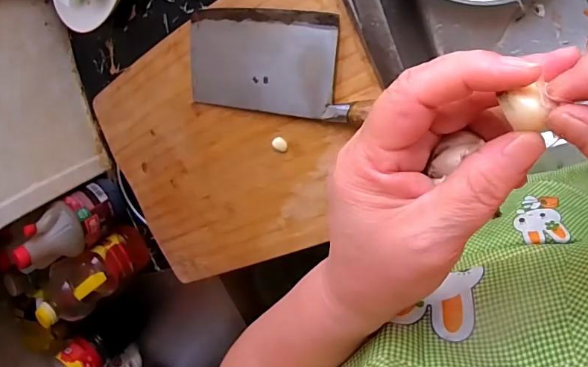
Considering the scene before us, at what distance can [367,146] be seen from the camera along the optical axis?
162 millimetres

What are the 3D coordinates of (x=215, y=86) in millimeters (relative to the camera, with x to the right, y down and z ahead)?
(-98, -112, 541)

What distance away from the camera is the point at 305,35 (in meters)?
0.461

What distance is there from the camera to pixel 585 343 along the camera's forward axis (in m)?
0.184

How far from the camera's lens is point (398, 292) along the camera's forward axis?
0.173 metres

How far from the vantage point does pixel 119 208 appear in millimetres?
705

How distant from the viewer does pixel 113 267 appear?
0.667 m

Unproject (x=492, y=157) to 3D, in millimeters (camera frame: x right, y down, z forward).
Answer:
(69, -9, 149)

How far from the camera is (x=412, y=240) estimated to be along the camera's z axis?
163 mm

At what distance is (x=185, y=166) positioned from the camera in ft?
2.012

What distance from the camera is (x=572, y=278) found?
0.216m
